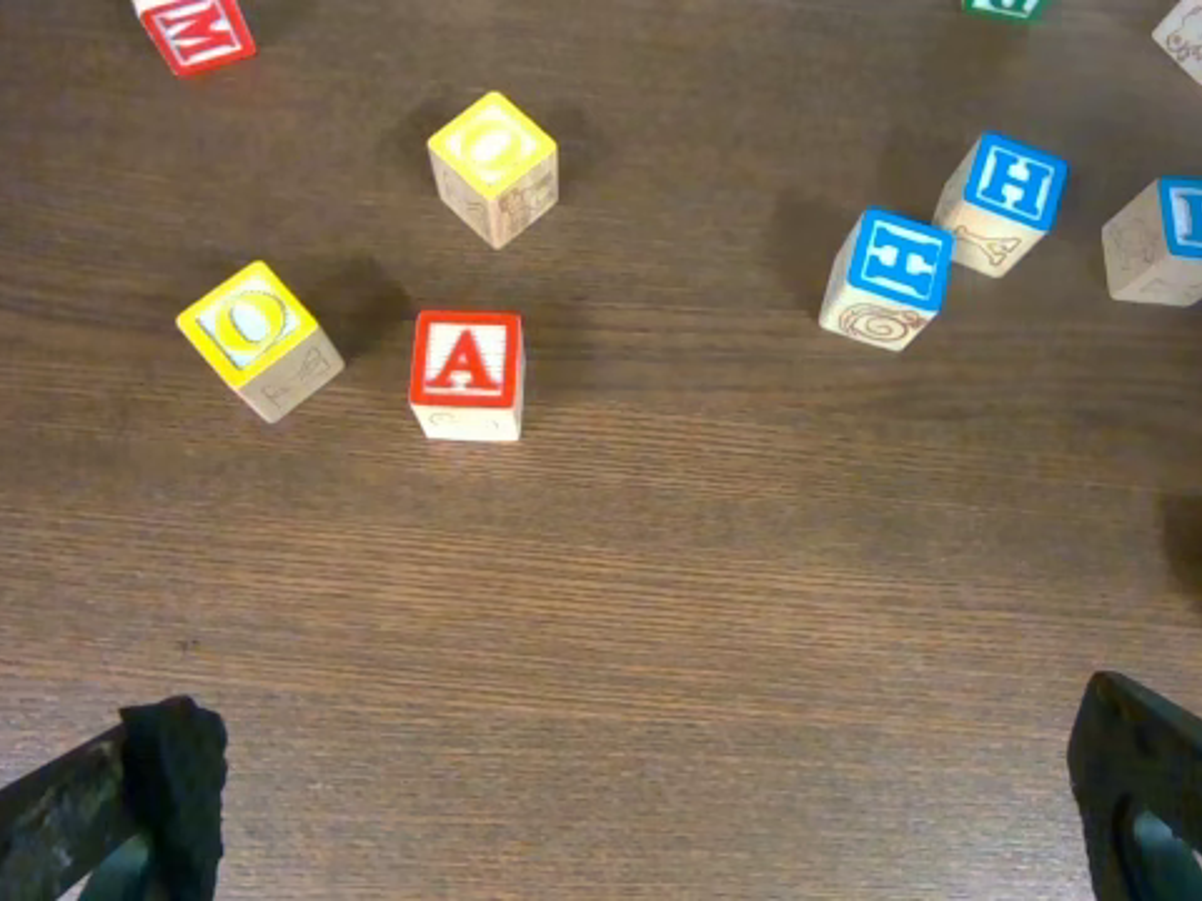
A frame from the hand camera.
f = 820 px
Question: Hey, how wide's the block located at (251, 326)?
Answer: The block located at (251, 326) is approximately 42 mm in width.

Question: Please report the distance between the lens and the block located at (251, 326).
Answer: In this image, the depth of the block located at (251, 326) is roughly 235 mm.

